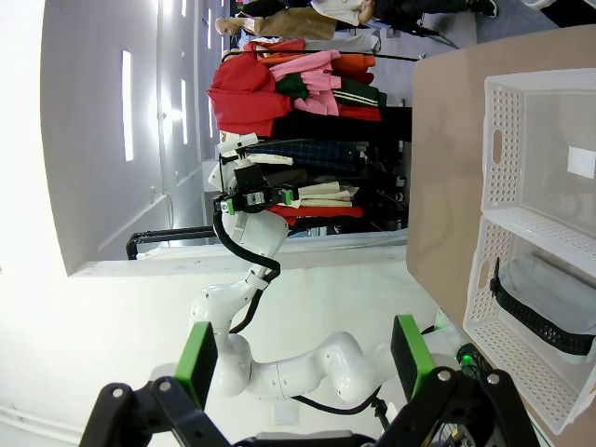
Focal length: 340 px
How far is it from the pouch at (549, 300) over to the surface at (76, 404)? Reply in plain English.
The straight-line distance between the pouch at (549, 300) and the surface at (76, 404) is 3.04 meters.

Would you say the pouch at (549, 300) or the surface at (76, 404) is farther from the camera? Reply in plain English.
When the pouch at (549, 300) and the surface at (76, 404) are compared by camera distance, the farther is the surface at (76, 404).

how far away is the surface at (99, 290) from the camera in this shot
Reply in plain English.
The surface at (99, 290) sits 1.79 meters from the camera.

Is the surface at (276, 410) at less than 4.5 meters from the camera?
Yes

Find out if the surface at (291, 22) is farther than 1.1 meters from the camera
Yes

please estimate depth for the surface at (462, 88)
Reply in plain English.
The surface at (462, 88) appears at a camera distance of 0.59 meters.

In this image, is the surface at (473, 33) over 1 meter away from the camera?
Yes

